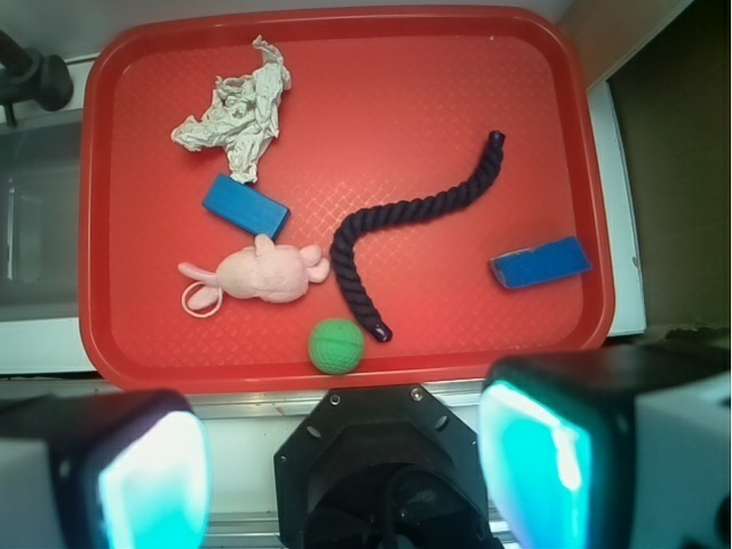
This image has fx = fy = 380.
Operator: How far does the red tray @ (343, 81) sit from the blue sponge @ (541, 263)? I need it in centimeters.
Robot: 20.6
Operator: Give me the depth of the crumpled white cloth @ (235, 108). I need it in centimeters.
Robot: 27.2
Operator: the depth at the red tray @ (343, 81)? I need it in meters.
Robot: 0.295
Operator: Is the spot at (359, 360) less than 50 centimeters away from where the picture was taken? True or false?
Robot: true
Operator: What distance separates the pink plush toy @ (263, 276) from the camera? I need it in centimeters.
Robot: 25.3
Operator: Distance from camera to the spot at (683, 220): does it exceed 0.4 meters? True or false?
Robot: false
